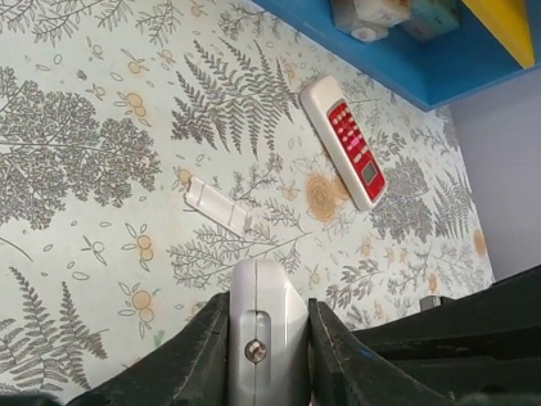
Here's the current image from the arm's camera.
in the picture how much farther away the spot at column 121, row 251 is than the spot at column 4, row 283
2.1 inches

Is it the spot at column 166, row 49 or the spot at column 359, row 189 that's closer to the camera?
the spot at column 166, row 49

Please report the distance between the lens and the spot at column 280, row 314.
4.6 inches

what's the real distance the spot at column 121, row 251 to the spot at column 280, row 314
8.3 inches

Compute the norm of the vector from the spot at column 359, row 189 to the spot at column 166, row 49.
8.7 inches

Is the spot at column 415, row 398 nearer the camera than the spot at column 28, row 177, or is it the reverse?
the spot at column 415, row 398

Estimate the distance that separates the spot at column 4, row 283 and the spot at column 28, row 177.
2.3 inches

